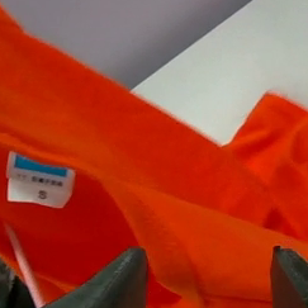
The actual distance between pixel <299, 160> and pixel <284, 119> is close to 0.07 meters.
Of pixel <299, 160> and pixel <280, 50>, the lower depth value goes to pixel <299, 160>.
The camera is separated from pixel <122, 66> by 0.75 meters.
